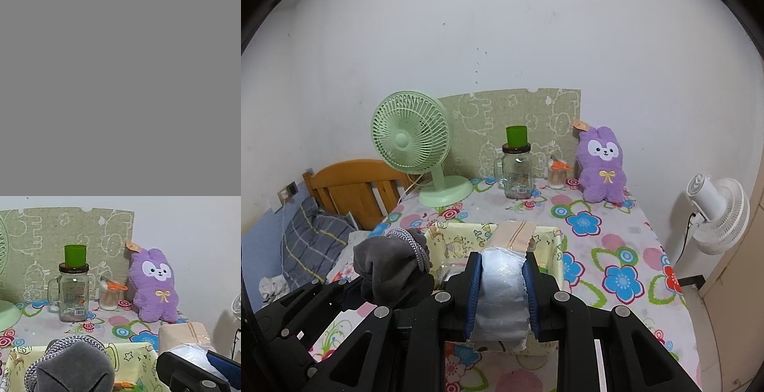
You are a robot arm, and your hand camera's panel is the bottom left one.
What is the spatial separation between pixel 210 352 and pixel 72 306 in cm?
40.6

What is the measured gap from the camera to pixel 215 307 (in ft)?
2.685

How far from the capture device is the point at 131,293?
2.162 ft

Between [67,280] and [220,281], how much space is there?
602 mm

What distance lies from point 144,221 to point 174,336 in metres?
0.542

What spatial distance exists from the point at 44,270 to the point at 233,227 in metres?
0.703

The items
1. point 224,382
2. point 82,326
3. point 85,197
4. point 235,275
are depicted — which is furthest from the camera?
point 235,275

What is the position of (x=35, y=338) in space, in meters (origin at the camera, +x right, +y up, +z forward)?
(-0.184, -0.094, 0.429)

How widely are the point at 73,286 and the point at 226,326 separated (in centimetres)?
73.7

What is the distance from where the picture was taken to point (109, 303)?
59.4 centimetres

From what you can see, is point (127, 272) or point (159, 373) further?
point (127, 272)

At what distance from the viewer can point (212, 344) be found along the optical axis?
0.896m

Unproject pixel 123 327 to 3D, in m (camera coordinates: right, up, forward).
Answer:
(0.009, -0.082, 0.517)

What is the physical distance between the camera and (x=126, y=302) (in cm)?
66.2

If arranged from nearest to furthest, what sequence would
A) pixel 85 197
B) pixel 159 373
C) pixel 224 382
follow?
pixel 224 382, pixel 159 373, pixel 85 197

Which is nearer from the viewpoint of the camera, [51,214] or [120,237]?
[51,214]

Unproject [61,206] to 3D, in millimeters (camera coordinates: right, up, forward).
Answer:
(-147, 248, 536)

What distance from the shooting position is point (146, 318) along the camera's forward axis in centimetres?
55.4

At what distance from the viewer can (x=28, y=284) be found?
58.4 centimetres

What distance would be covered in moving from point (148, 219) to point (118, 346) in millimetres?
462

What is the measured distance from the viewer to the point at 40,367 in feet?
0.225

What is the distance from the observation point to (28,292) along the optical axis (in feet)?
1.944
